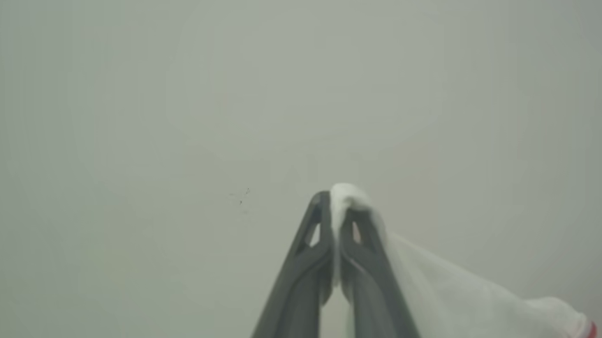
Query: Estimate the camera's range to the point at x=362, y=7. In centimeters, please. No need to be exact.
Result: 42
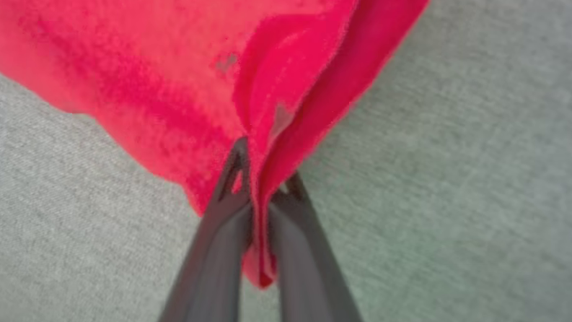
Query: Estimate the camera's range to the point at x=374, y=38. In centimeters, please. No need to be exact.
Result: 10
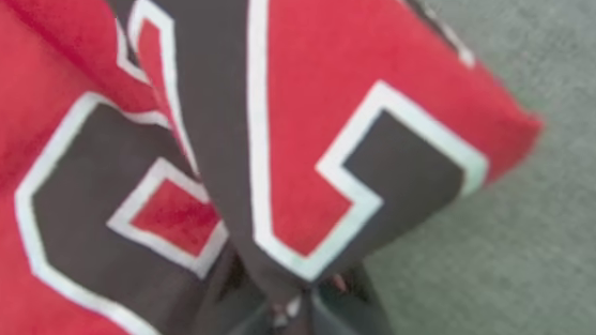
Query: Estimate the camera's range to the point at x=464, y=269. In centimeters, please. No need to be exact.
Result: 12
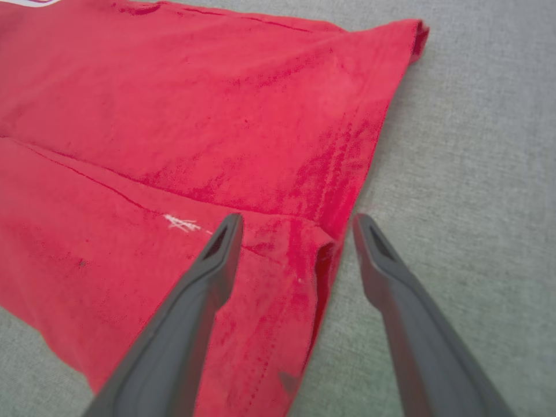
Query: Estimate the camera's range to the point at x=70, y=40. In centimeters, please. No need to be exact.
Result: 24
